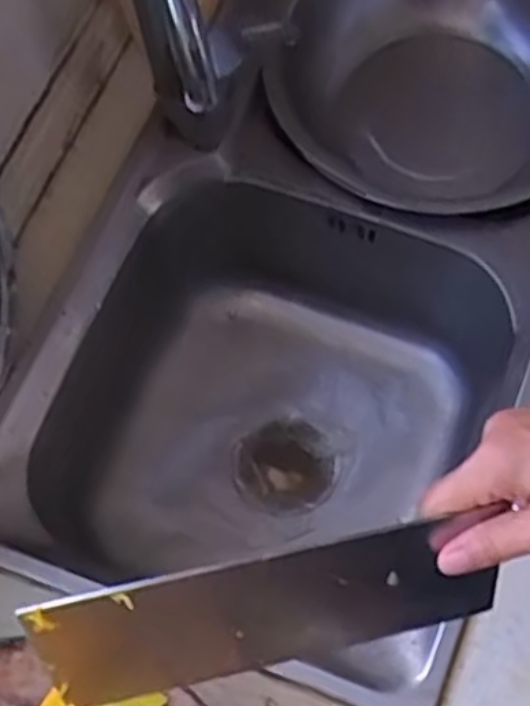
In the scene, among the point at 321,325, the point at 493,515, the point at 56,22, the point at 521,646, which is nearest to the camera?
the point at 493,515

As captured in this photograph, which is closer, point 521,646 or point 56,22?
point 521,646

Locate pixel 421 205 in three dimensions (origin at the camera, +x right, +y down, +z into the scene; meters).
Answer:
(0.140, -0.129, 0.797)

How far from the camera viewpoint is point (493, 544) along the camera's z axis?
39.2 cm

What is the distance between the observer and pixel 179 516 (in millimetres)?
854

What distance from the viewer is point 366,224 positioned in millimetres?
824

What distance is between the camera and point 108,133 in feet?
2.726

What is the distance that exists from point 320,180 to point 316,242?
68 mm

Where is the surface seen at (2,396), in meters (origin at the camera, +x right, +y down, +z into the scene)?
(-0.204, 0.036, 0.696)

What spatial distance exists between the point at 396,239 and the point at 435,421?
193 mm

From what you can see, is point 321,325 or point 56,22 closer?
point 56,22

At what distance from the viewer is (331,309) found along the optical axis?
36.52 inches

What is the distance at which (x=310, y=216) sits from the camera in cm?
84.8

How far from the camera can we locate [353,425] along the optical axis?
898 millimetres

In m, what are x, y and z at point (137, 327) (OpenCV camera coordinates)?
(-0.131, -0.025, 0.925)

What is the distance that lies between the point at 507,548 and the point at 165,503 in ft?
1.674

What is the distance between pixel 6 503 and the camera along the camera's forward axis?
0.683m

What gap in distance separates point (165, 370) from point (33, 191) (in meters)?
0.228

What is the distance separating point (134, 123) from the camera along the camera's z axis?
820mm

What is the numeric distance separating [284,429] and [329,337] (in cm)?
10.7

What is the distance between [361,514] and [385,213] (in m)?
0.294

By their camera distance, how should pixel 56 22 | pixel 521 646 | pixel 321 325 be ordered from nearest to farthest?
pixel 521 646 → pixel 56 22 → pixel 321 325
